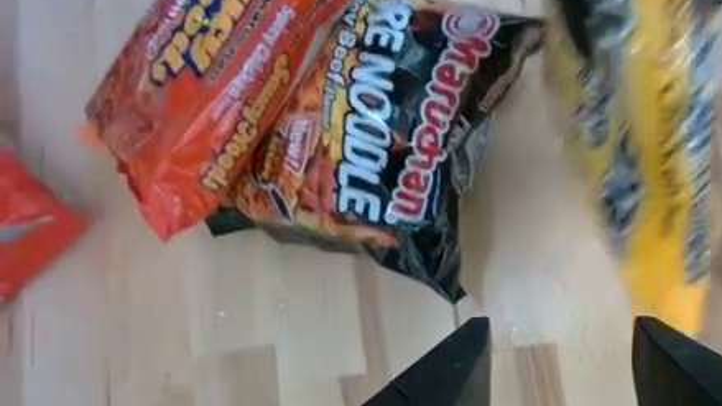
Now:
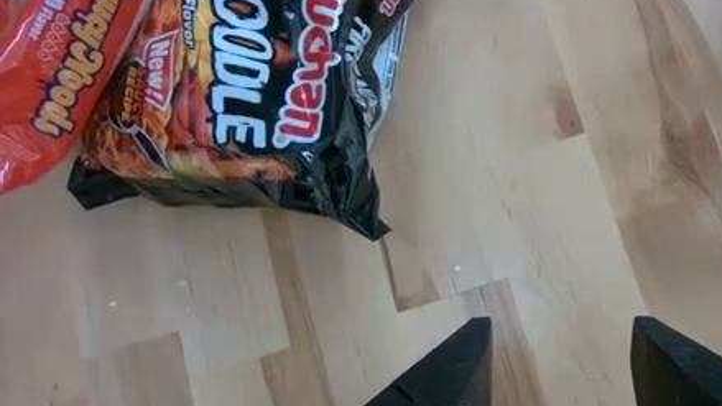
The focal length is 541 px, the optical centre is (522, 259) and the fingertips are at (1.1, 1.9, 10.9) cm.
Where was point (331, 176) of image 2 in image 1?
[426, 247]
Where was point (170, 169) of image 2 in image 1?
[293, 220]
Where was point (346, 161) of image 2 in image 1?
[441, 239]
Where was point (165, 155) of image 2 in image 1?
[292, 210]
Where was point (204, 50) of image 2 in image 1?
[337, 133]
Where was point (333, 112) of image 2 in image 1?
[435, 199]
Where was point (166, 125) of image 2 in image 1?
[298, 189]
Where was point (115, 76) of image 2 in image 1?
[261, 142]
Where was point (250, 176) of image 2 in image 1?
[361, 239]
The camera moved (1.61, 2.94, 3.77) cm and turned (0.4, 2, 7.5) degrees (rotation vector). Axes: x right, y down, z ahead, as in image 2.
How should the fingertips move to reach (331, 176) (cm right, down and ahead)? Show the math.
Match in image 1: (426, 247)
Lens distortion: small
Without the rotation = (426, 247) rotated by (-0.4, -2, -7.5) degrees = (406, 265)
Shift in y = 265 - 176 = 89 px
Pixels from centre = 265 - 259 = 6 px
Depth = (focal length × move down - pixels from centre × move ahead) / shift = (541 × 2.94 - 6 × 3.77) / 89 = (1590.54 - 22.62) / 89 = 1567.92 / 89 = 17.6 cm
Right of the camera = (x - centre x) × depth / focal length = (331 - 522) × 17.6 / 541 = -6.2 cm
Down from the camera = (y - centre y) × depth / focal length = (176 - 259) × 17.6 / 541 = -2.7 cm
From the fingertips = (right, down, depth) - fingertips = (-6.2, -2.7, 17.6) - (1.1, 1.9, 10.9) = (-7.3, -4.6, 6.7) cm
Between the fingers? no
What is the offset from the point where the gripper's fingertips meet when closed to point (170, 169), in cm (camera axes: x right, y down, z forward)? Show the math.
Match in image 1: (293, 220)
Lens distortion: small
Without the rotation = (293, 220) rotated by (-0.4, -2, -7.5) degrees = (268, 255)
Shift in x = 268 - 170 = 98 px
Pixels from centre = 268 - 522 = -254 px
Depth = (focal length × move right - pixels from centre × move ahead) / shift = (541 × 1.61 - (-254) × 3.77) / 98 = (871.01 - (-957.58)) / 98 = 1828.59 / 98 = 18.7 cm
Right of the camera = (x - centre x) × depth / focal length = (170 - 522) × 18.7 / 541 = -12.2 cm
Down from the camera = (y - centre y) × depth / focal length = (169 - 259) × 18.7 / 541 = -3.1 cm
From the fingertips = (right, down, depth) - fingertips = (-12.2, -3.1, 18.7) - (1.1, 1.9, 10.9) = (-13.3, -5.0, 7.8) cm
Between the fingers? no
